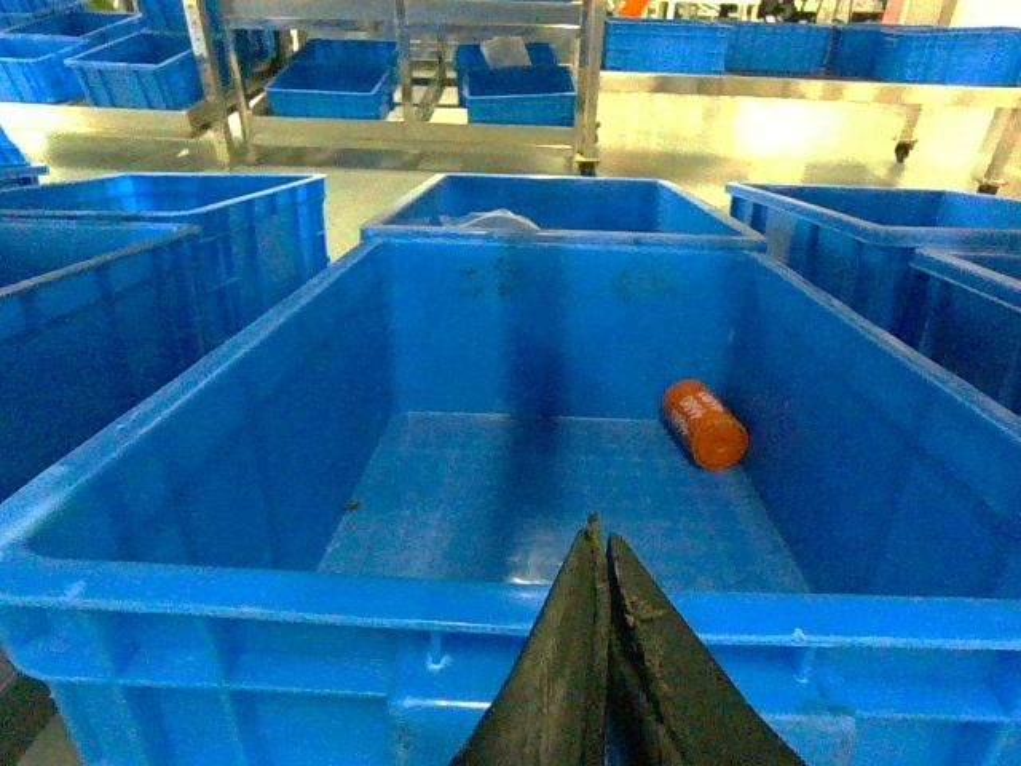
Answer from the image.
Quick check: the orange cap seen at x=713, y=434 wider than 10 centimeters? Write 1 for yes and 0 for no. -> 0
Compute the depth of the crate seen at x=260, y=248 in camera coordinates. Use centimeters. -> About 75.1 centimeters.
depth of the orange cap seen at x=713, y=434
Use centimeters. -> That's 49.3 centimeters.
